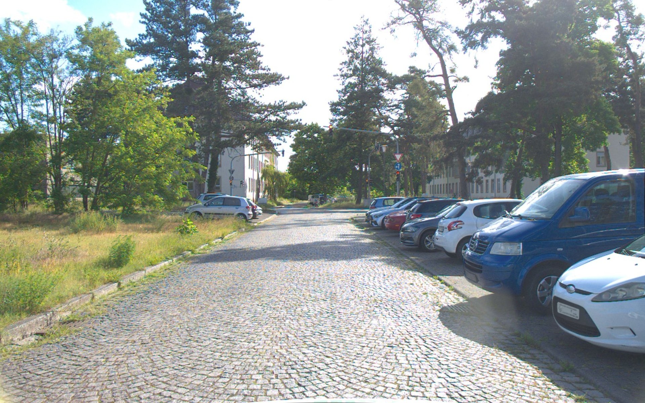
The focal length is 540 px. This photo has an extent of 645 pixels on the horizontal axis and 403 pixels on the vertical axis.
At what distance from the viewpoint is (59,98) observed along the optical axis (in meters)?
29.3

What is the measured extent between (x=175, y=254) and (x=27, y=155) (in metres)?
20.9

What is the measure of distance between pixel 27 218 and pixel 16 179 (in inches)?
140

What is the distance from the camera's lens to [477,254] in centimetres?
823

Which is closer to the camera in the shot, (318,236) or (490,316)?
(490,316)

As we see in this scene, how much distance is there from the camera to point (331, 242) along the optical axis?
18.3 m

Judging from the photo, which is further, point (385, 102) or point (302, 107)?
point (385, 102)

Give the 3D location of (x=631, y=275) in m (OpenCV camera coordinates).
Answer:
(3.03, 0.74, 5.41)

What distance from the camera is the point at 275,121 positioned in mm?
54110

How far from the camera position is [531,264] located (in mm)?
7494

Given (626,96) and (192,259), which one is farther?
(626,96)

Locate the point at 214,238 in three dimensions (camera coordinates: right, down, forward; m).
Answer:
(-4.04, 1.37, 19.43)

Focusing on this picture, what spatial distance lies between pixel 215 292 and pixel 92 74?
88.2 ft

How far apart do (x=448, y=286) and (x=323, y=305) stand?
10.4ft

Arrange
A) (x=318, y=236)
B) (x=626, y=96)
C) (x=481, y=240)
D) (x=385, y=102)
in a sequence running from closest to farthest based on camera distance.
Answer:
(x=481, y=240), (x=318, y=236), (x=626, y=96), (x=385, y=102)

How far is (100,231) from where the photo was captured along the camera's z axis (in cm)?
2054

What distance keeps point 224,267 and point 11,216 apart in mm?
19958

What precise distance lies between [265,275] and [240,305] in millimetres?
2776

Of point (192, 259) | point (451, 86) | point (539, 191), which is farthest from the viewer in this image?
point (451, 86)

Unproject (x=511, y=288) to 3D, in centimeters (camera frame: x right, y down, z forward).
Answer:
(255, 120, 755)

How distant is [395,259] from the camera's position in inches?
551

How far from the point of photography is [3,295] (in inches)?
295

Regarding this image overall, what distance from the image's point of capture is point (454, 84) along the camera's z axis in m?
49.0
